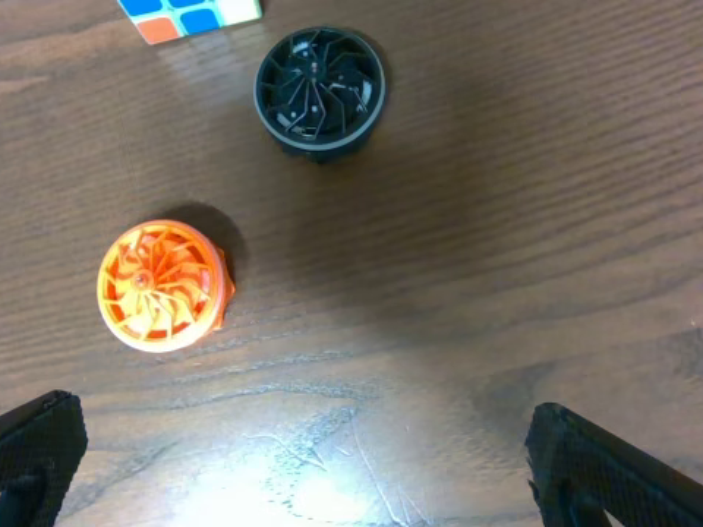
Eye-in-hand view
**Question:** Work out how far point (166, 505) is from the camera's viewpoint.
A: 0.09 meters
B: 0.19 meters
**Answer:** B

**Question:** How far off is point (511, 138) from whoever took this picture?
A: 0.30 meters
B: 0.20 meters
**Answer:** B

**Question:** Guess how far point (428, 91) is from the lens.
A: 0.21 meters
B: 0.12 meters
**Answer:** A

**Question:** What's the camera's distance to point (72, 51)?
A: 0.22 meters
B: 0.10 meters
C: 0.05 meters
**Answer:** A

**Question:** From the camera, how far is point (485, 22)?
A: 0.10 meters
B: 0.21 meters
C: 0.05 meters
D: 0.02 meters
**Answer:** B

